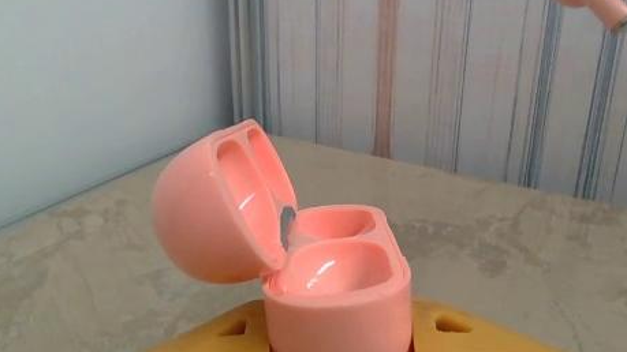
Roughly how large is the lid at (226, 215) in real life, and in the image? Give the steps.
Real size ≈ 2.1 cm
Endpoints: (194, 144), (255, 277)
Size in pixels = sqrt((255 - 194)^2 + (277 - 144)^2) = 146 px
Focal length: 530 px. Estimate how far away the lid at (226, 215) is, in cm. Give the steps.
Distance from the camera = focal length * real size / size in pixels = 530 * 2.1 / 146 = 7.6 cm
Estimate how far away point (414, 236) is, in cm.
56.1
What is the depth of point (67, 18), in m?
0.678
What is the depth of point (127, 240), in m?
0.543
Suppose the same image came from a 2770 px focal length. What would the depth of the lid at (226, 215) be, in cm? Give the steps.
Distance from the camera = focal length * real size / size in pixels = 2770 * 2.1 / 146 = 39.8 cm
